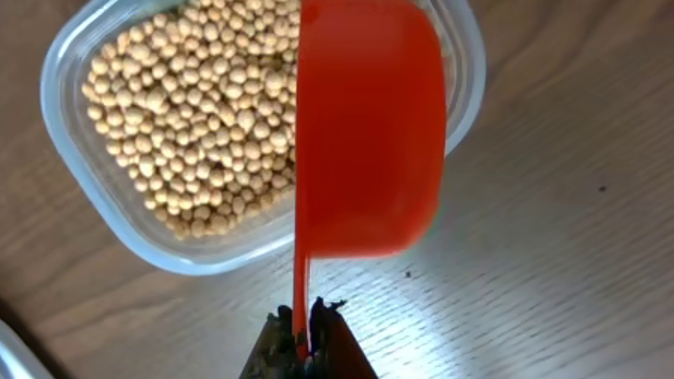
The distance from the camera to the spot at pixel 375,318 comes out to 28.6 cm.
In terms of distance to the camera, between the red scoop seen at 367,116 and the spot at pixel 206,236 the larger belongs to the spot at pixel 206,236.
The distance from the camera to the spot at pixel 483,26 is 24.2 cm.
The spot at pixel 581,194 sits 26.6 cm from the camera.
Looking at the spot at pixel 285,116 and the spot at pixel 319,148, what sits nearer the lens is the spot at pixel 319,148.
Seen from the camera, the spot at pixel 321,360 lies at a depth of 7.6 cm.
